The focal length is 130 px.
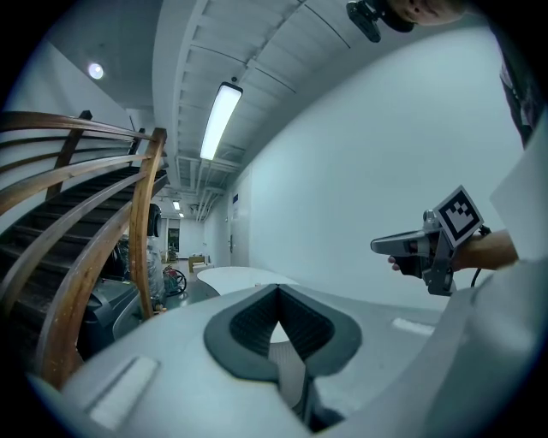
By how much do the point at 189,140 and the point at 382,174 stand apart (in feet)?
7.710

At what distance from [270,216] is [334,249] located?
0.696 metres

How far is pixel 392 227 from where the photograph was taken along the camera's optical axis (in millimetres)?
440

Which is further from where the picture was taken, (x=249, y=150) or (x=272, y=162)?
(x=249, y=150)

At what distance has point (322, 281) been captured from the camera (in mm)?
716

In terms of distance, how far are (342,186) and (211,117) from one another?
1301mm

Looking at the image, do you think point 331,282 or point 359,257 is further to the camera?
point 331,282

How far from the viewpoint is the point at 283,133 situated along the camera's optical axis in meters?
1.123

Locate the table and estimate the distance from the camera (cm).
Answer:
(236,276), 99.1 cm

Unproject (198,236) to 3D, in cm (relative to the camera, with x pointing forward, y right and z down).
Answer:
(432.0, -281.1, 58.3)

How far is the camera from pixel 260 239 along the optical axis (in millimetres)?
1347

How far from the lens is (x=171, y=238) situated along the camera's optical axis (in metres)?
3.884

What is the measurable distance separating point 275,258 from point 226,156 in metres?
1.962

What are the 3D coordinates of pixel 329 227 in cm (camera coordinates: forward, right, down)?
(71.7, 31.0, 3.8)

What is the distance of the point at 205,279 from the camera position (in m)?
0.882

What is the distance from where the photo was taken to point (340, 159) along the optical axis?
2.168ft

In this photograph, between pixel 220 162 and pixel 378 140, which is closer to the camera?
pixel 378 140

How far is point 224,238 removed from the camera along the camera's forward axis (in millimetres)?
2635
